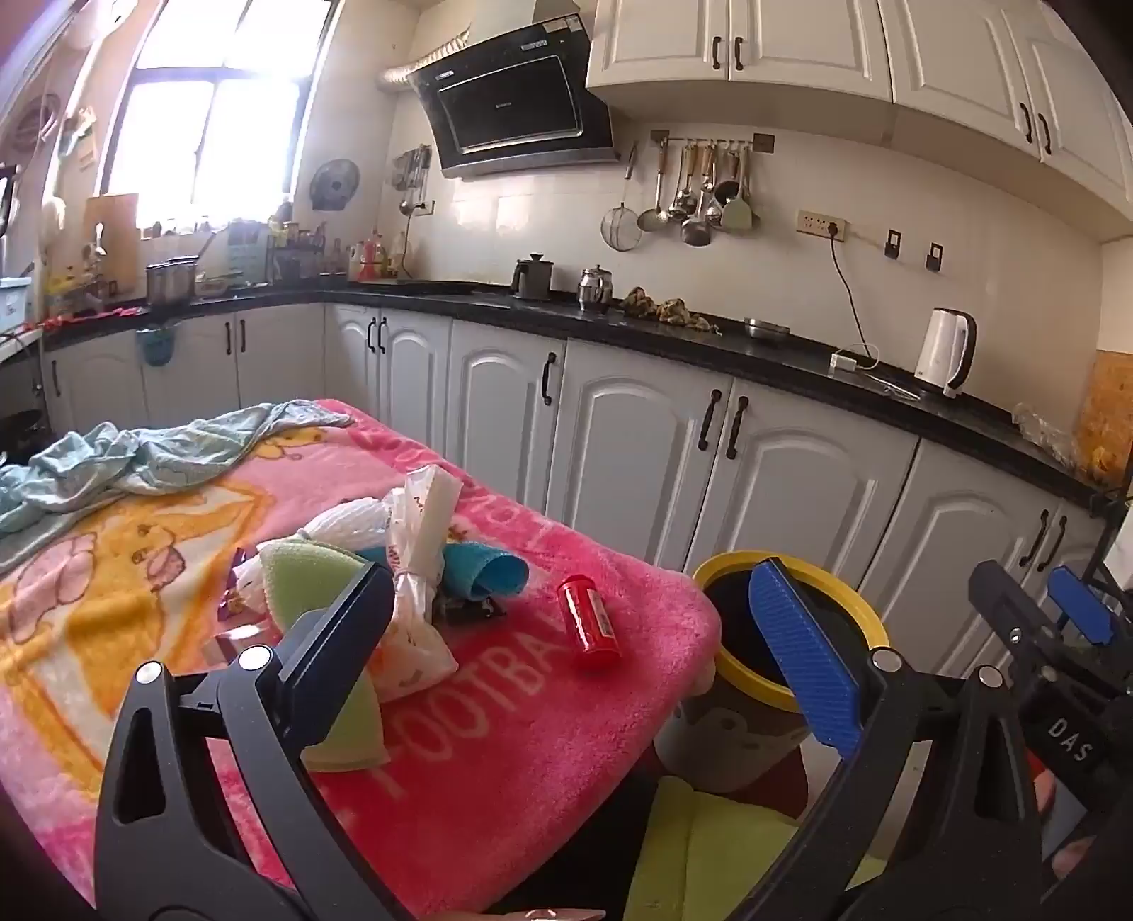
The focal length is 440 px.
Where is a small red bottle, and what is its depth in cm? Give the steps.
Location: (588, 624)
Edges: (567, 628), (608, 614)
Apparent span = √((608 - 567)² + (628 - 614)²) = 43 px
Real span ≈ 3.3 cm
Depth = focal length × real span / apparent span = 440 × 3.3 / 43 = 33.8 cm
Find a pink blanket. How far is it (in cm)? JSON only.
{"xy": [496, 744], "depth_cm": 22.6}
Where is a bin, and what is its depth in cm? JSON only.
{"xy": [737, 674], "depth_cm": 34.9}
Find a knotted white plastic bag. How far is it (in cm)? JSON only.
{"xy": [418, 589], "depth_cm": 27.7}
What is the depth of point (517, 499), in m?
1.213
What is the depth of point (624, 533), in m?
1.040
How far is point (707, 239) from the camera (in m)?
1.252
